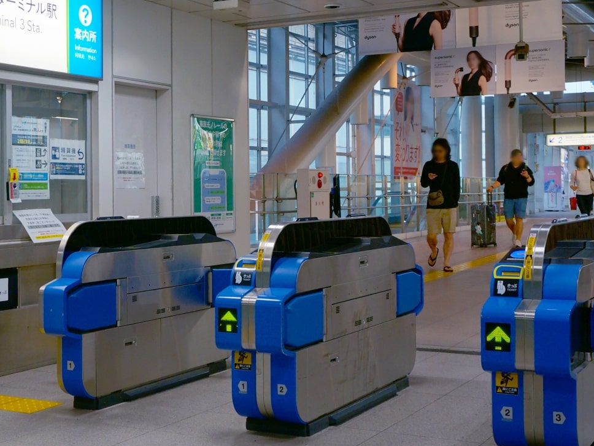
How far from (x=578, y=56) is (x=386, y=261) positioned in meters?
12.8

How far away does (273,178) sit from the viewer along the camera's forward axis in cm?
1391

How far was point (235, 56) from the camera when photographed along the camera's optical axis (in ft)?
28.6

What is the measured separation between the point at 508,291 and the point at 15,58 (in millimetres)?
4013

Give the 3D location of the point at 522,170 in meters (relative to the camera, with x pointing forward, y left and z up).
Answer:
(12.49, -3.14, 0.74)

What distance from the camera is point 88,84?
690 centimetres

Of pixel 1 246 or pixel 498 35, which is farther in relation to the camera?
pixel 498 35

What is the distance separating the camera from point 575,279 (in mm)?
3866

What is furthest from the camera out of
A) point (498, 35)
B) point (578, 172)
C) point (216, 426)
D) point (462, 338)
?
point (578, 172)

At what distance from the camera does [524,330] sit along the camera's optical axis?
12.5 ft

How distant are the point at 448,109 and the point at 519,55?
1351cm

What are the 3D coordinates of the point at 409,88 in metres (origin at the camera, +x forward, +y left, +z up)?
(18.75, -2.39, 2.87)

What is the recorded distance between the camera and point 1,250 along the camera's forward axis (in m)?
5.96

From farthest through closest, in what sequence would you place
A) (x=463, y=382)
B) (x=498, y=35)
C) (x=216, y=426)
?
(x=498, y=35), (x=463, y=382), (x=216, y=426)

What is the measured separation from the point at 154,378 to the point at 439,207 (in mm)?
6476

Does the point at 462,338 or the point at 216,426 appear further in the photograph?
the point at 462,338

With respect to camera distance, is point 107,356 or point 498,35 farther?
point 498,35

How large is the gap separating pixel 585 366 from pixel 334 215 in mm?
11081

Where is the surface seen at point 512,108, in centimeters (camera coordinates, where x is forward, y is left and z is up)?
(2739, -661, 354)

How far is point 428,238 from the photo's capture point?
1148 centimetres

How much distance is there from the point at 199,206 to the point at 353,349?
3.53 meters

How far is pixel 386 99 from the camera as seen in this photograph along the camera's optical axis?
23.1 metres

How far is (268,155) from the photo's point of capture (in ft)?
56.5
